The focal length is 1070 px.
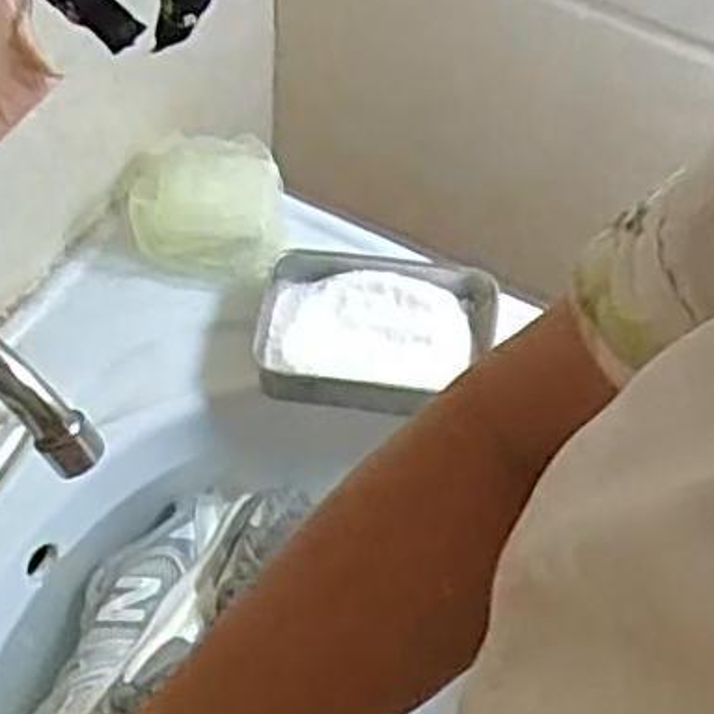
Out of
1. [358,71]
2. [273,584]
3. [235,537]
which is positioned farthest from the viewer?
[358,71]

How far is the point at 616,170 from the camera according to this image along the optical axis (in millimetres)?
784

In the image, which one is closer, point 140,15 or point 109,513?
point 140,15

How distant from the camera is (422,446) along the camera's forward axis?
358 millimetres

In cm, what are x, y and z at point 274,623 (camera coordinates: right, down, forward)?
(-2.7, 8.7, 35.2)

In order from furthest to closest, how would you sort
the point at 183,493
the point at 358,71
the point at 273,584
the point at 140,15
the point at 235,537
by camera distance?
the point at 358,71 > the point at 183,493 > the point at 235,537 > the point at 140,15 > the point at 273,584

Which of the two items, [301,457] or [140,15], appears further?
[301,457]

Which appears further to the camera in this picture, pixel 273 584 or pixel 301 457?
pixel 301 457

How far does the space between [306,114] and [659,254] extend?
0.627 metres

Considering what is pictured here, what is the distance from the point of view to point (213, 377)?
0.672 meters

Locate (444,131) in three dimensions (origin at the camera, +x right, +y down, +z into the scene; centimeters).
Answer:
(7.1, -18.2, 85.3)

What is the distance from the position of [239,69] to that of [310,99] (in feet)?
0.214

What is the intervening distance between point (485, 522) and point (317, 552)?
5.6 centimetres

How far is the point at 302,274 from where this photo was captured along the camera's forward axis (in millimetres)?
685

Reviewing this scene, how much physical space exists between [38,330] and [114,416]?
3.04 inches

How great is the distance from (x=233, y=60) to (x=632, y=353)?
23.44 inches

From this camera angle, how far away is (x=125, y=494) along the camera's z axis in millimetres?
658

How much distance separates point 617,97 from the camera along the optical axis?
0.733m

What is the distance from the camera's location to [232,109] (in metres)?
0.859

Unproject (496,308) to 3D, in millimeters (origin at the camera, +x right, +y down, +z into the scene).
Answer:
(89, -31, 678)

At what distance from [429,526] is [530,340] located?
7.1cm

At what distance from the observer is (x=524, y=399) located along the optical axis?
0.355 metres

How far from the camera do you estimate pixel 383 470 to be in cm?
35.8
